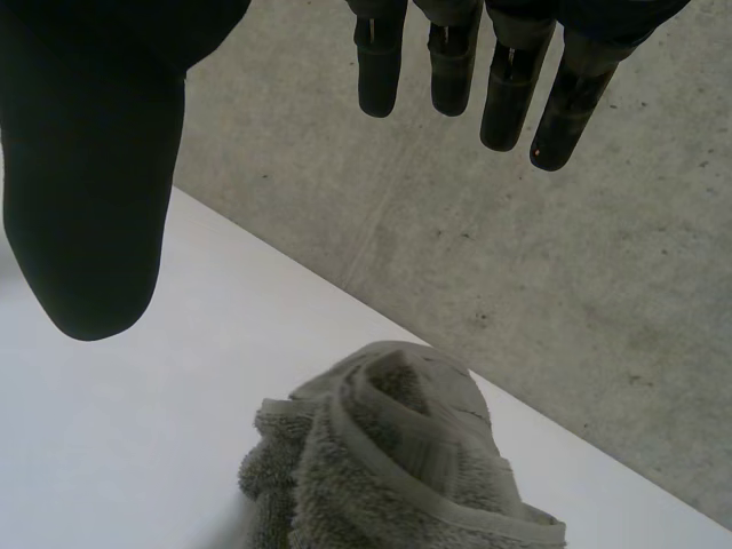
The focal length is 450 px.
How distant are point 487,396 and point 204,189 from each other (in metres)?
0.595

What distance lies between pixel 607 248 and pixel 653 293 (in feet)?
0.249

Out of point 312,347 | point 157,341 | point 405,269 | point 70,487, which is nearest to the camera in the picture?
point 70,487

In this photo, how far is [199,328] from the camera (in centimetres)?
44.6

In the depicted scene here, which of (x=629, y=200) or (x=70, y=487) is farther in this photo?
(x=629, y=200)

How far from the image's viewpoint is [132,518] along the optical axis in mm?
247

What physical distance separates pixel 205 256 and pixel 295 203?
7.59 inches

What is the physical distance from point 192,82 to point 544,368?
750mm

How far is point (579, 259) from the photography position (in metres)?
0.583

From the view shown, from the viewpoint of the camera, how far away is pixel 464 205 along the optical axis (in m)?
0.634

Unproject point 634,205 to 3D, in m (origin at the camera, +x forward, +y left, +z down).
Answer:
(0.551, -0.336, -0.081)

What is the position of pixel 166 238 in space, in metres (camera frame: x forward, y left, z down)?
(0.613, 0.267, -0.044)

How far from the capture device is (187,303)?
47.9cm

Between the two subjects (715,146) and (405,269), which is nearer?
(715,146)

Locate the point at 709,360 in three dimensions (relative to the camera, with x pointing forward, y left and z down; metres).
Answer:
(0.537, -0.419, 0.109)

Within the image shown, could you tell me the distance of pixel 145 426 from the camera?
0.309 metres

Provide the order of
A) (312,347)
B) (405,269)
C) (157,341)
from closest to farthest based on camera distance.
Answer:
(157,341) → (312,347) → (405,269)

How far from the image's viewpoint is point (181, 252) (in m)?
0.590

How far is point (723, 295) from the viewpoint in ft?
1.723

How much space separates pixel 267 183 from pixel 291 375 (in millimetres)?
418

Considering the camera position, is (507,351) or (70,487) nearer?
(70,487)

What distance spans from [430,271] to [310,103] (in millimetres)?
327

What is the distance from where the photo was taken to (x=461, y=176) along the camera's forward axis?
2.074ft
